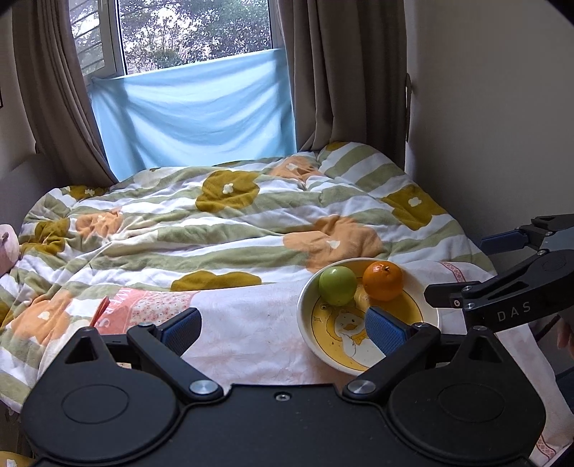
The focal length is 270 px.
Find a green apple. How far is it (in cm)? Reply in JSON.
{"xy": [337, 285], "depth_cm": 35.5}
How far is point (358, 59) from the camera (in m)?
0.974
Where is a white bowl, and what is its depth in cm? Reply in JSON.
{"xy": [308, 334], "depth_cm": 32.2}
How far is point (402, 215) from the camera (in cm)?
83.9
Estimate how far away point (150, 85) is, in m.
1.142
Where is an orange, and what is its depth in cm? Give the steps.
Position in the image: (382, 280)
Endpoints: (383, 261), (383, 301)
Span in the image = 301 - 261 = 40 px
Physical span ≈ 5.7 cm
Distance from the camera = focal length × physical span / span in the image = 270 × 5.7 / 40 = 38.5 cm
